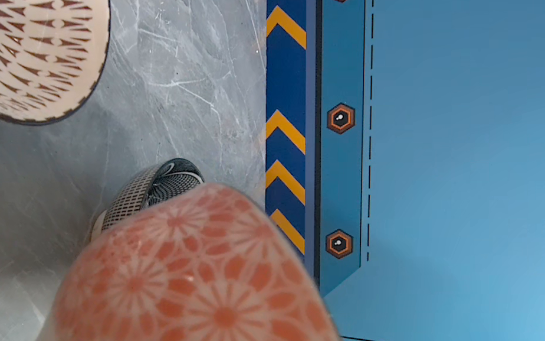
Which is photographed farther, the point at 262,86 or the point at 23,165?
the point at 262,86

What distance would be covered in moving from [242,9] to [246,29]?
0.024m

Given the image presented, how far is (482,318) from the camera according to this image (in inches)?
25.56

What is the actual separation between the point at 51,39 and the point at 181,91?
0.201 m

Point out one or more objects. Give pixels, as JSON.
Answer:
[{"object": "dark navy bowl", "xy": [163, 182]}]

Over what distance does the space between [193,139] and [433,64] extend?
428 mm

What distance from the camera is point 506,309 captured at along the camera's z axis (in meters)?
0.644

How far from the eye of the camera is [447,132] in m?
0.677

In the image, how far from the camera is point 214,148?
464 millimetres

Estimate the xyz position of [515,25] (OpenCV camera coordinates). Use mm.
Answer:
(311, -176, 664)

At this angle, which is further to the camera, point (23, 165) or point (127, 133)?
point (127, 133)

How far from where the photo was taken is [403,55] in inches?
27.54

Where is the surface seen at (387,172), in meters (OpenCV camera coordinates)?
(0.169, 0.008, 0.694)

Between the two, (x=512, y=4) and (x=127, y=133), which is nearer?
(x=127, y=133)

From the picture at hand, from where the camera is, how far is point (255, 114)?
0.613 m

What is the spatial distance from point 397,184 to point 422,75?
0.154m

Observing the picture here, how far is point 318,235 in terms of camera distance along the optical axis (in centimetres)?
71.4

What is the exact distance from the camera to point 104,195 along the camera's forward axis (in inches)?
10.33
